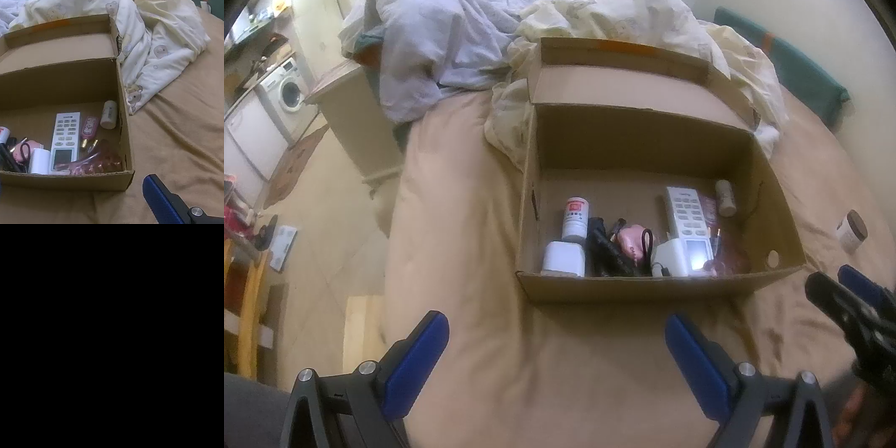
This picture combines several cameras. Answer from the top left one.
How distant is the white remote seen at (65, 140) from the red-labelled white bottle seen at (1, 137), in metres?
0.132 m
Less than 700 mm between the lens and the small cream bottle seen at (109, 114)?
Yes.
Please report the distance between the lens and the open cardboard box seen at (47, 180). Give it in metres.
The depth is 0.175 m.
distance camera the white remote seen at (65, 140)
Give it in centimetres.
The camera is 27.3 cm from the white remote seen at (65, 140).
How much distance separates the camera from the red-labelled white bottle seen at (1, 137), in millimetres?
Close to 274 mm.
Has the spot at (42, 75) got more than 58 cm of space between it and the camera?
No.
